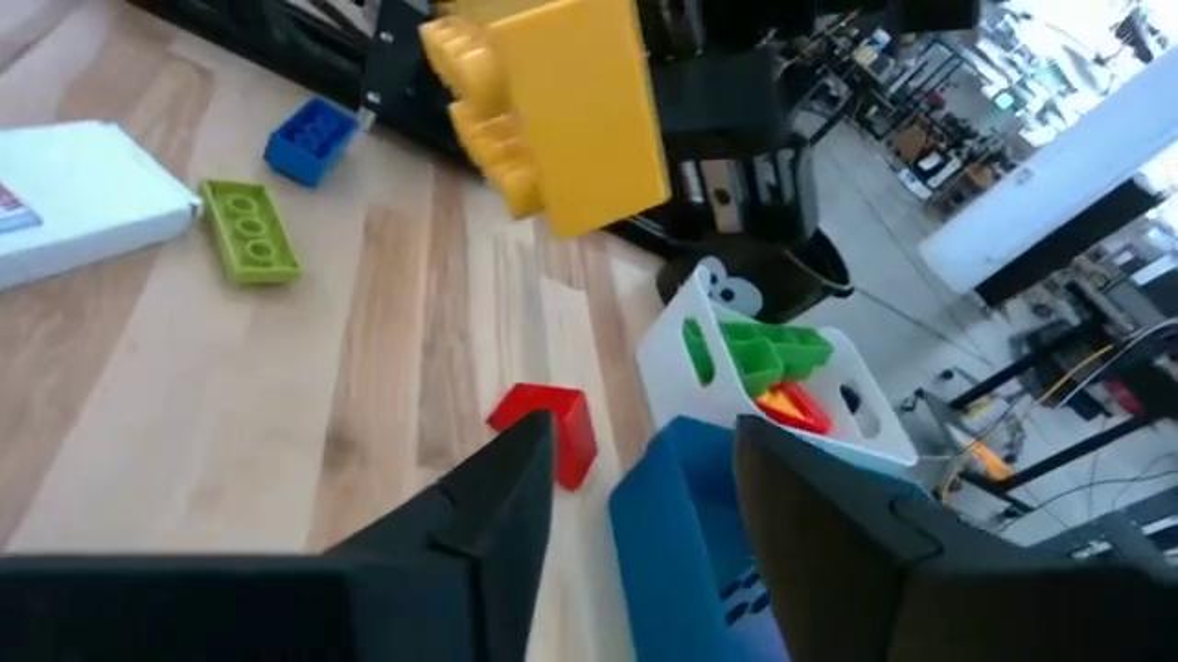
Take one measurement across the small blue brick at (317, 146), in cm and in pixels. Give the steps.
True size: about 4.0 cm
Edges: (286, 122), (335, 161)
Size in pixels = sqrt((335 - 286)^2 + (161 - 122)^2) = 63 px
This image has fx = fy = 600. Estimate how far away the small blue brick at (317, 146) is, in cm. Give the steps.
Distance from the camera = focal length * true size / size in pixels = 600 * 4.0 / 63 = 38.1 cm
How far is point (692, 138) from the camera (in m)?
0.178
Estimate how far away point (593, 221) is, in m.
0.091
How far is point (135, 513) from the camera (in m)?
0.212
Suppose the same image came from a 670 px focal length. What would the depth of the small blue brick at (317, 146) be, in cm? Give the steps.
Distance from the camera = focal length * true size / size in pixels = 670 * 4.0 / 63 = 42.5 cm
